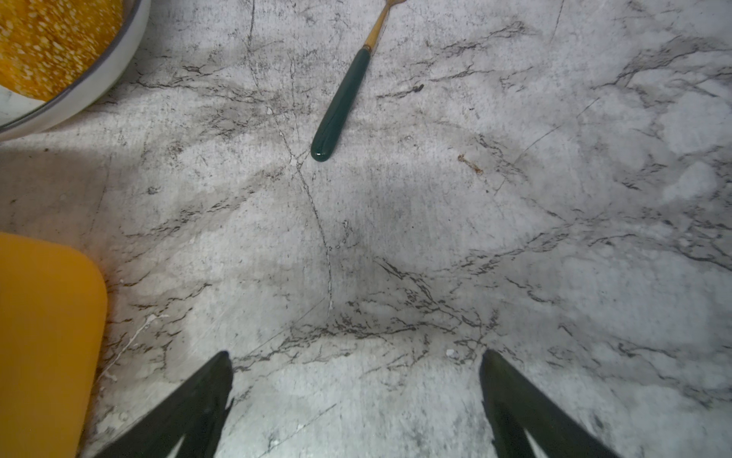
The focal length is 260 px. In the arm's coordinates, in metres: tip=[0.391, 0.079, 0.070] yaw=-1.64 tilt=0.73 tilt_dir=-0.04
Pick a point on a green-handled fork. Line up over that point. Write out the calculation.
Green-handled fork: pixel (341, 107)
Where the gripper would land: (361, 342)
Error right in the image ≈ -0.014 m
Error up in the image ≈ 0.140 m
Image right, in the arm's axes = (cos(yaw), sin(yaw)) = (cos(-1.64), sin(-1.64)) = (-0.069, -0.998)
Image up, in the arm's axes = (-sin(yaw), cos(yaw)) = (0.998, -0.069)
Move = error right × image right + error up × image up = -0.014 × (-0.069, -0.998) + 0.140 × (0.998, -0.069) = (0.141, 0.004) m
Goal = tip + move = (0.391, 0.079) + (0.141, 0.004) = (0.532, 0.083) m
Distance to move = √(0.141² + 0.004²) = 0.141 m
Lined up before moving (within 0.02 m)? 0.141 ≥ 0.02, so no
